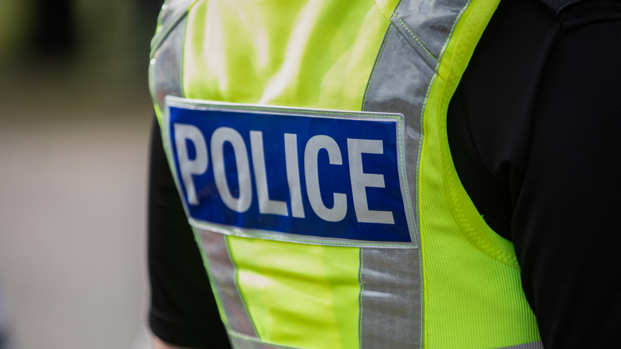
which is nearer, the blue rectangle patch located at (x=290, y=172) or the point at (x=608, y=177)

The point at (x=608, y=177)

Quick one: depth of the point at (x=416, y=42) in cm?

69.1 cm

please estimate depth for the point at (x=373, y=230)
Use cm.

73.2 cm

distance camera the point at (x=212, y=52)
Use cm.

78.9 cm

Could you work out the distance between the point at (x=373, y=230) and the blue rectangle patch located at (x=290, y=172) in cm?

8.8 cm

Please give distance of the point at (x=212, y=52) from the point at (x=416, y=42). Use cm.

20.1 cm

